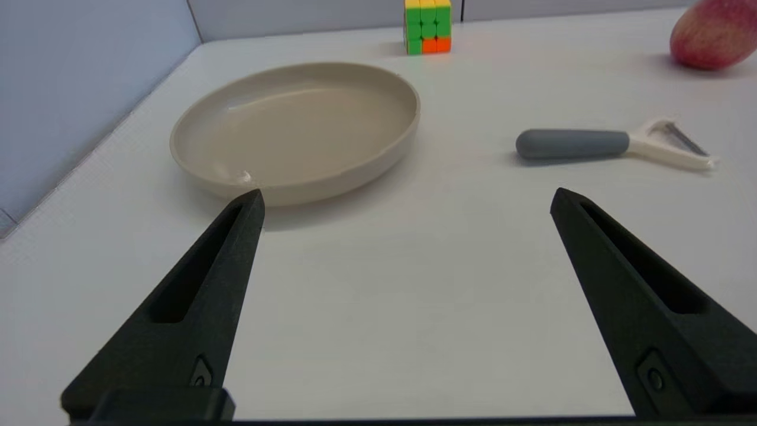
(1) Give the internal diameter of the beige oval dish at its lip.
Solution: ~203 millimeters.
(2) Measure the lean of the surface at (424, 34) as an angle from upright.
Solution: ~1 degree.
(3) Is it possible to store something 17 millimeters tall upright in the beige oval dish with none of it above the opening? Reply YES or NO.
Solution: YES.
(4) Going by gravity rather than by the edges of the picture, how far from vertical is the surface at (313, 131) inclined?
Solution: ~88 degrees.
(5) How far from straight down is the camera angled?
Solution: ~48 degrees.
